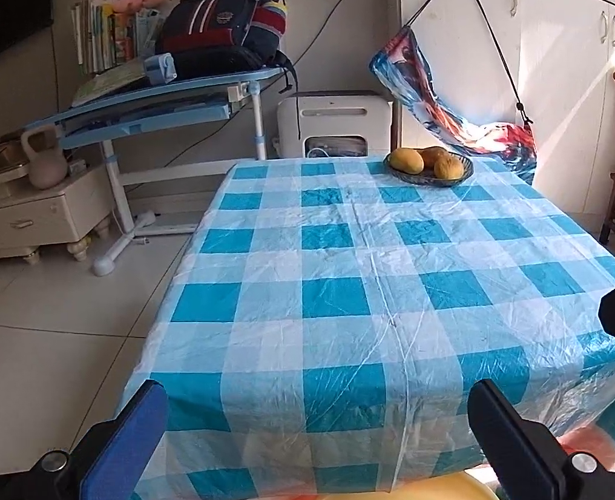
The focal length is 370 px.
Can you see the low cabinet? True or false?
True
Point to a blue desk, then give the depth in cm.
(172,110), 89.9 cm
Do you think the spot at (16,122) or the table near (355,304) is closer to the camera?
table near (355,304)
